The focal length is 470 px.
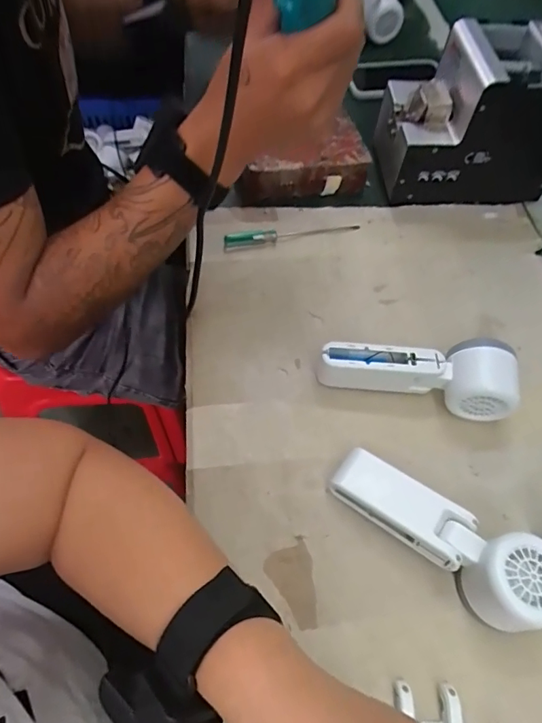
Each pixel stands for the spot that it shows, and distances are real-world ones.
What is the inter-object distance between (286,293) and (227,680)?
0.331 m

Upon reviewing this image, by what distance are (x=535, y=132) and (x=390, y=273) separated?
0.622ft

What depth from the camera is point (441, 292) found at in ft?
1.586

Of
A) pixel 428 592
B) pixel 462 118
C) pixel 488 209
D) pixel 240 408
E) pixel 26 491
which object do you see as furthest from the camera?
pixel 488 209

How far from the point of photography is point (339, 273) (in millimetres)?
482

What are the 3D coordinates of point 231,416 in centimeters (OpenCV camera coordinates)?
(-3.4, 4.7, 39.8)

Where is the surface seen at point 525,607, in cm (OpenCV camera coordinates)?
(16.2, 15.6, 30.0)

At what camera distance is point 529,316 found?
1.542ft

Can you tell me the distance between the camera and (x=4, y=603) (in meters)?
0.396

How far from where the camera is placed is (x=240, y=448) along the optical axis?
386mm

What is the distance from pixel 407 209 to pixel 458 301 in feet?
0.415

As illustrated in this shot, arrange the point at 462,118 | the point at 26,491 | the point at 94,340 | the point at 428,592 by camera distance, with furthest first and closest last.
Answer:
the point at 94,340
the point at 462,118
the point at 428,592
the point at 26,491

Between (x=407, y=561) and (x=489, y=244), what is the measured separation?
13.60 inches

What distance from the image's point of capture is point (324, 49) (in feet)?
0.914

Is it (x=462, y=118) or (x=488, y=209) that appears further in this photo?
(x=488, y=209)

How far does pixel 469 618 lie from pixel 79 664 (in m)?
0.304

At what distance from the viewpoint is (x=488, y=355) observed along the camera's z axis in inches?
15.20

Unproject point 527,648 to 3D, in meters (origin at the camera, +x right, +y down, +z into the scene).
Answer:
(0.176, 0.197, 0.324)

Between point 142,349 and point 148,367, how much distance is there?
0.082 ft

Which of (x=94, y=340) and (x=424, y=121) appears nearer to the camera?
(x=424, y=121)

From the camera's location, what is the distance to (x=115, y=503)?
254mm

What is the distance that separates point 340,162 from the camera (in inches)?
20.22

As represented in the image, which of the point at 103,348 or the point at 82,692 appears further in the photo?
the point at 103,348
